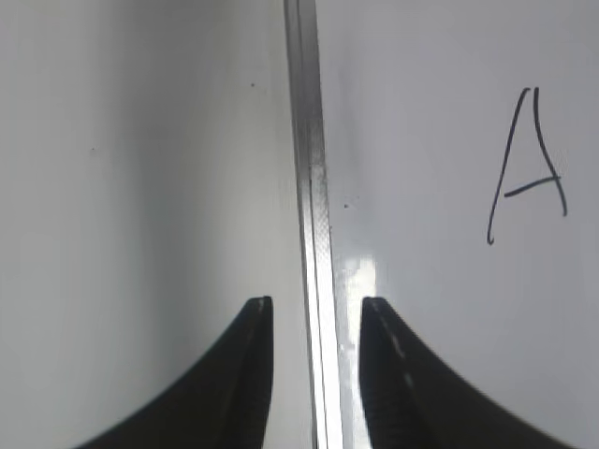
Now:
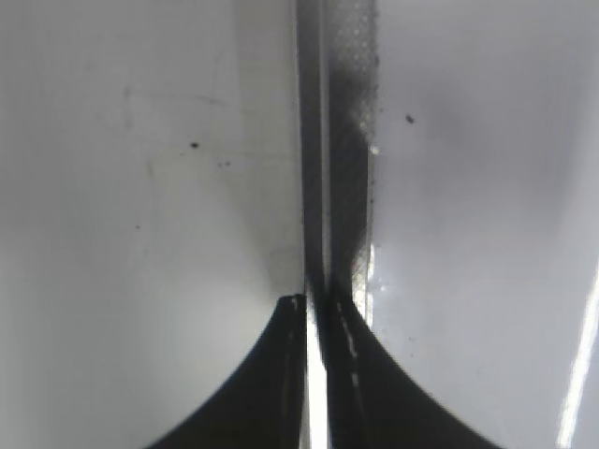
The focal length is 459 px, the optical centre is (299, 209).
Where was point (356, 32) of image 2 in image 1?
[309, 40]
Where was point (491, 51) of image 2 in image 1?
[357, 46]
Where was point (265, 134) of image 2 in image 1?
[278, 78]
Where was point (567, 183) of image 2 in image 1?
[394, 96]
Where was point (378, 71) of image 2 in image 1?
[318, 54]
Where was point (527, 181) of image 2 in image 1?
[379, 95]
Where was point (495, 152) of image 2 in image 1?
[365, 84]
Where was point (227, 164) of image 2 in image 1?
[264, 91]
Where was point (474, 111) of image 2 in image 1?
[354, 68]
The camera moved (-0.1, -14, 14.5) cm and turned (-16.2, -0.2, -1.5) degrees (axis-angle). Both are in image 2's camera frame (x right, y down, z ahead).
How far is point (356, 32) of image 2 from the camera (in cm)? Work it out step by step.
Match in image 1: (309, 40)
Lens distortion: small
Without the rotation = (309, 40) rotated by (16.2, 0.2, 1.5) degrees = (319, -129)
Shift in y = -129 − 32 = -161 px
Pixels from centre = -129 − 209 = -338 px
Depth = (focal length × move down − pixels from centre × move ahead) / shift = (459 × (-14) − (-338) × 14.5) / (-161) = (-6426 − (-4901)) / (-161) = -1525 / (-161) = 9.5 cm
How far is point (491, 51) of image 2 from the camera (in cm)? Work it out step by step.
Match in image 1: (357, 46)
Lens distortion: small
Without the rotation = (357, 46) rotated by (16.2, 0.2, 1.5) degrees = (375, -120)
Shift in y = -120 − 51 = -171 px
Pixels from centre = -120 − 209 = -329 px
Depth = (focal length × move down − pixels from centre × move ahead) / shift = (459 × (-14) − (-329) × 14.5) / (-171) = (-6426 − (-4770.5)) / (-171) = -1655.5 / (-171) = 9.7 cm
